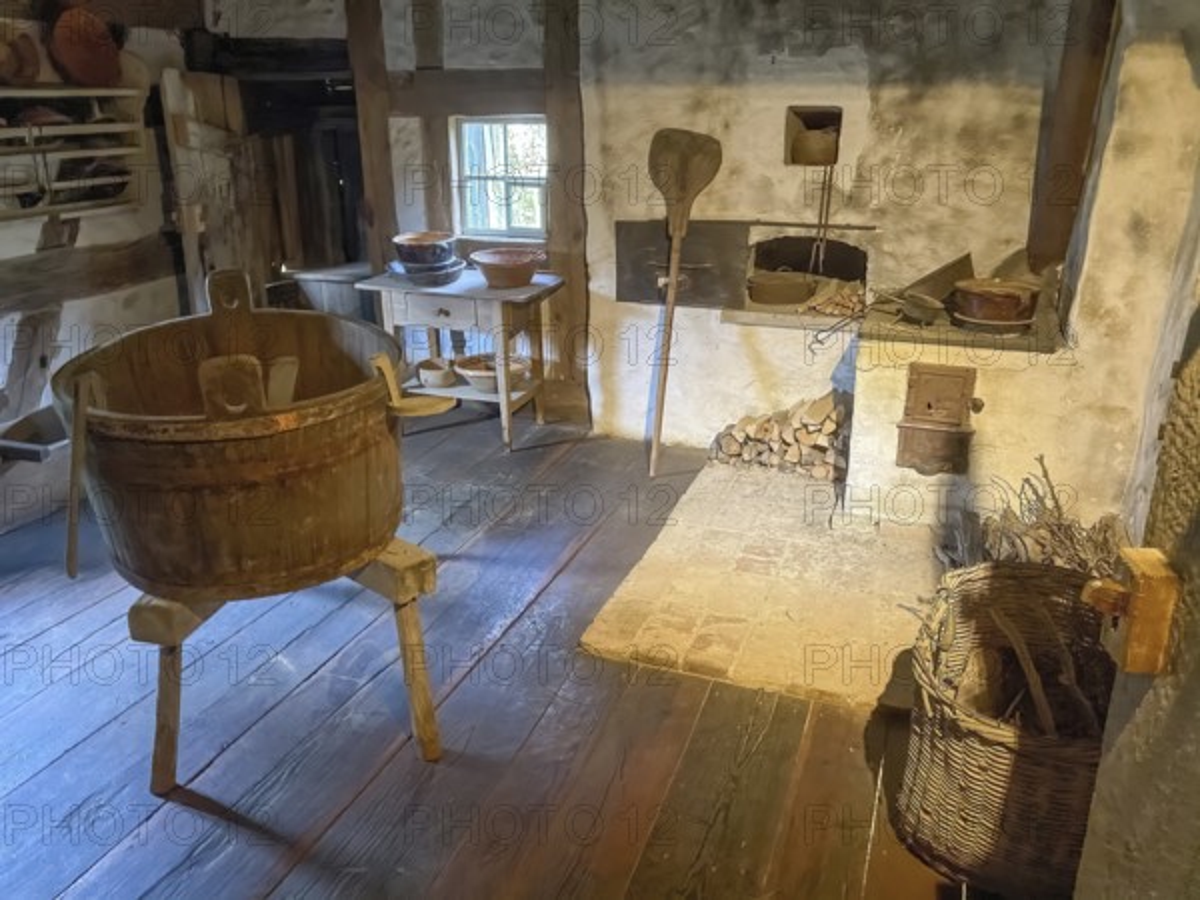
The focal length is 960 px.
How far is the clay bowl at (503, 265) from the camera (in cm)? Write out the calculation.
Endpoints: (470, 258), (546, 258)
Actual size ≈ 33.0 cm
Apparent size = 546 − 470 = 76 px
Depth = focal length × actual size ÷ apparent size = 960 × 33.0 ÷ 76 = 416.8 cm
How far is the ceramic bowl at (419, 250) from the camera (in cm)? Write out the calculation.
Endpoints: (393, 248), (454, 248)
Actual size ≈ 26.4 cm
Apparent size = 454 − 393 = 61 px
Depth = focal length × actual size ÷ apparent size = 960 × 26.4 ÷ 61 = 415.5 cm
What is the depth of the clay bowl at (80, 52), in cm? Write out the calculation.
Endpoints: (84, 7), (84, 87)
Actual size ≈ 31.3 cm
Apparent size = 87 − 7 = 80 px
Depth = focal length × actual size ÷ apparent size = 960 × 31.3 ÷ 80 = 375.6 cm
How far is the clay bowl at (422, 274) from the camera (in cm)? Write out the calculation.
Endpoints: (387, 272), (464, 268)
Actual size ≈ 33.9 cm
Apparent size = √((464 − 387)² + (272 − 268)²) = 77 px
Depth = focal length × actual size ÷ apparent size = 960 × 33.9 ÷ 77 = 422.6 cm
